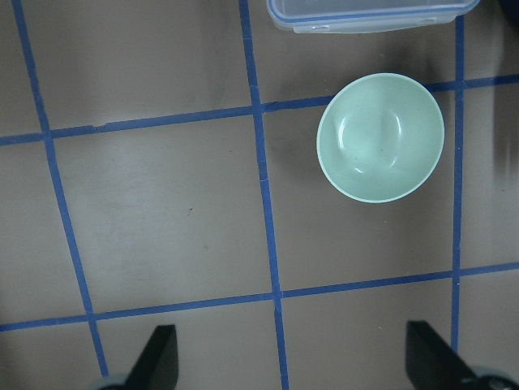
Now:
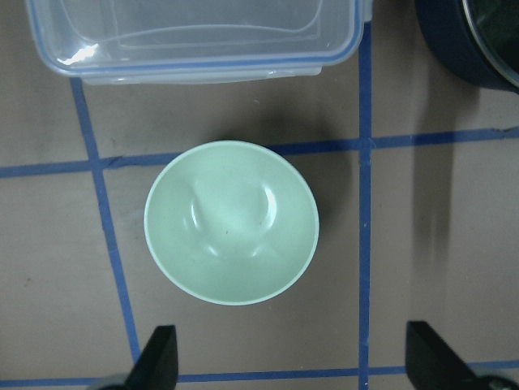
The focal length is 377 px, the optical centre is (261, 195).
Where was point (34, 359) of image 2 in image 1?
[187, 281]
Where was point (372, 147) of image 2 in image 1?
[464, 87]
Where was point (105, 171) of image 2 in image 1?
[263, 114]
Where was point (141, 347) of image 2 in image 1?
[277, 260]
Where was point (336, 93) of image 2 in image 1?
[439, 47]
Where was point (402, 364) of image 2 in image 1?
[485, 265]
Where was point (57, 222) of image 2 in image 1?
[222, 157]
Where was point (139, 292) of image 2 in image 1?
[281, 215]
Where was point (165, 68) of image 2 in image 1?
[353, 18]
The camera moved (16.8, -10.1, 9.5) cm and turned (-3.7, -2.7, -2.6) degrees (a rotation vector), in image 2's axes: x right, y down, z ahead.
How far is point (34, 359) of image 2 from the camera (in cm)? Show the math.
In image 1: (187, 281)
Lens distortion: small
Without the rotation = (187, 281) rotated by (3.7, 2.7, 2.6) degrees = (203, 252)
Shift in x = 203 − 34 = 169 px
Pixels from centre = 203 − 261 = -58 px
Depth = (focal length × move right − pixels from centre × move ahead) ÷ shift = (377 × 16.8 − (-58) × 9.5) ÷ 169 = (6333.6 − (-551)) ÷ 169 = 6884.6 ÷ 169 = 40.7 cm
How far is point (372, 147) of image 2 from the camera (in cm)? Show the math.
In image 1: (464, 87)
Lens distortion: small
Without the rotation = (464, 87) rotated by (3.7, 2.7, 2.6) degrees = (498, 67)
Shift in x = 498 − 372 = 126 px
Pixels from centre = 498 − 261 = 237 px
Depth = (focal length × move right − pixels from centre × move ahead) ÷ shift = (377 × 16.8 − 237 × 9.5) ÷ 126 = (6333.6 − 2251.5) ÷ 126 = 4082.1 ÷ 126 = 32.4 cm
